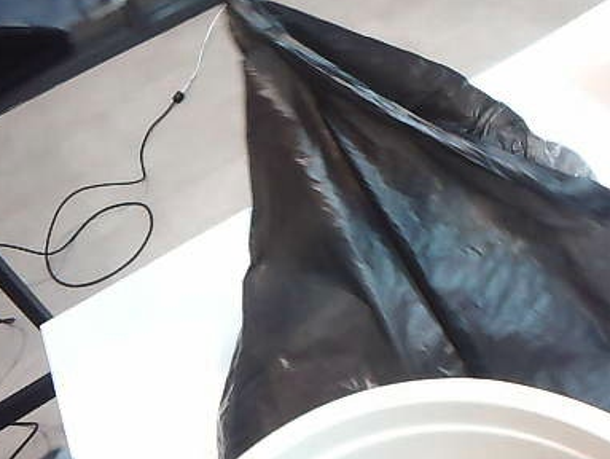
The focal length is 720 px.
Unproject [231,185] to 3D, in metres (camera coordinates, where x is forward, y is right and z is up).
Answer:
(2.038, -0.203, 0.123)

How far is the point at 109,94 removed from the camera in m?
2.569

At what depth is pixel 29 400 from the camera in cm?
134.3

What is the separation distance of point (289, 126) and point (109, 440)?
16.69 inches

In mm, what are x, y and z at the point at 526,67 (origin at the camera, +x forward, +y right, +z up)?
(809, 255, 186)

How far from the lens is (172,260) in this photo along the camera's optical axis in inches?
30.76

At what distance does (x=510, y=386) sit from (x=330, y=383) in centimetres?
9.9

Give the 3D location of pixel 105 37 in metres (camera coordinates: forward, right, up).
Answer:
(2.749, -0.742, 0.720)

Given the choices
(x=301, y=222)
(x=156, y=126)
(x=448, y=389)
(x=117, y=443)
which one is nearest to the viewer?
(x=448, y=389)

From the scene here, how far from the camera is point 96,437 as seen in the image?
0.664m

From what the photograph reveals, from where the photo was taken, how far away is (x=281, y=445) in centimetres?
30.8

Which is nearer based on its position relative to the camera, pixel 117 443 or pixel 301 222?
pixel 301 222

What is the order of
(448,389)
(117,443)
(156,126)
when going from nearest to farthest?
(448,389)
(117,443)
(156,126)

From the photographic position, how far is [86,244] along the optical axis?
205.6 centimetres

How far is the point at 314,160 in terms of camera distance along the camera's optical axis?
336mm

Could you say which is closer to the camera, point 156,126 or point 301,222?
point 301,222

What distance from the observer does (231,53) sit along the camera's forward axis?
99.40 inches

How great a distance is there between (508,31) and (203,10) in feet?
4.092

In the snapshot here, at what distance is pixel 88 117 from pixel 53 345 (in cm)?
188.3

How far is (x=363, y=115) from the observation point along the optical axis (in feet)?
1.062

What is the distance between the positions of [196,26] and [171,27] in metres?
0.113

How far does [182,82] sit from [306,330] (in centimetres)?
222.8

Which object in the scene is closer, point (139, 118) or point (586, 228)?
point (586, 228)
